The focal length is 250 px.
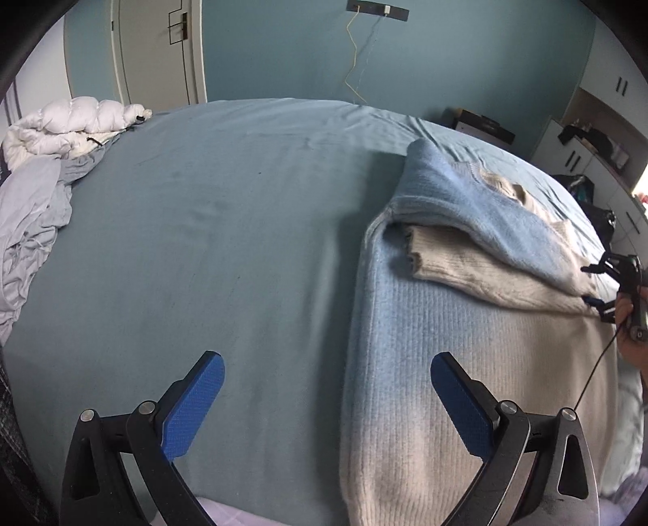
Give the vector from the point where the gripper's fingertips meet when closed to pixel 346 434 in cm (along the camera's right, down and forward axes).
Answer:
(1.6, 10.1, 5.6)

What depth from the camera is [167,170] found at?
364 millimetres

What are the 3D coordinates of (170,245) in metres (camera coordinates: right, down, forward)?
(-0.206, -0.043, 0.278)

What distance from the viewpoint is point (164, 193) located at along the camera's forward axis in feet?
1.08

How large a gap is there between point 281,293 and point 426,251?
17.9 centimetres

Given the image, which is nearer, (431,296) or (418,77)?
(431,296)

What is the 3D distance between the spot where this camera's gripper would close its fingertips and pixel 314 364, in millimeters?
107

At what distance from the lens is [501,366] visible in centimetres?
23.1

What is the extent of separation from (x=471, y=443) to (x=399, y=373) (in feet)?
0.50

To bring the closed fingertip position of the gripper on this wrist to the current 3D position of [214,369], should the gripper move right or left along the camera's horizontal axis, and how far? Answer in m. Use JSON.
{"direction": "left", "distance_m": 0.051}

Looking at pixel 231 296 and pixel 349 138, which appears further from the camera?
pixel 349 138

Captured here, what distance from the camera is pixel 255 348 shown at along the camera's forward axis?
0.746 ft

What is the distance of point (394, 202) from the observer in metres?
0.31

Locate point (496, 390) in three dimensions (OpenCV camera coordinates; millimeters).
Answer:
(191, 127, 215)

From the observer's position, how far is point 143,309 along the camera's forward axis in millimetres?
227

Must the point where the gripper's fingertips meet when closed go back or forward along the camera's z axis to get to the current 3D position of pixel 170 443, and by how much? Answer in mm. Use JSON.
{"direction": "back", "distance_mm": 75}

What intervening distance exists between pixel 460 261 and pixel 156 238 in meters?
0.41

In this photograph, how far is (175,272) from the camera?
259mm

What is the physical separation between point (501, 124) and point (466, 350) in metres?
1.82

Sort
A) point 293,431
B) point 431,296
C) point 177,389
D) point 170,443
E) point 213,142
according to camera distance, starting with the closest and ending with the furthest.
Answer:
1. point 170,443
2. point 177,389
3. point 293,431
4. point 431,296
5. point 213,142

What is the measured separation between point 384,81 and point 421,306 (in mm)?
1484

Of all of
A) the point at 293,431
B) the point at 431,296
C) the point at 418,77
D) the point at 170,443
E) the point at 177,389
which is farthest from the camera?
the point at 418,77

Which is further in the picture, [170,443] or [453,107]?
[453,107]

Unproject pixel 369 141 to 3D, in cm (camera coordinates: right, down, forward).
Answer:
(8.8, -29.4, 47.3)

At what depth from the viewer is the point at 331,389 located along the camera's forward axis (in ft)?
0.70

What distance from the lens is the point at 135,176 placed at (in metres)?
0.35

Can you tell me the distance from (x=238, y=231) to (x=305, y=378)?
198 millimetres
